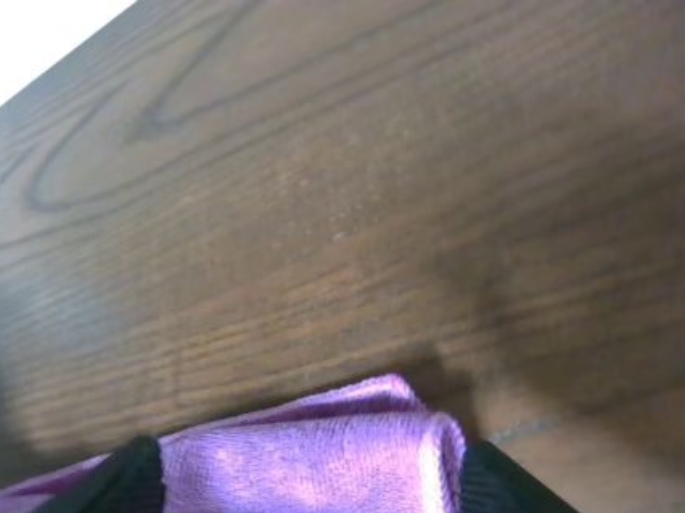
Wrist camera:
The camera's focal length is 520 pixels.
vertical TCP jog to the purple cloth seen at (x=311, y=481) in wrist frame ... Down by 5 cm.
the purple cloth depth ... 16 cm.
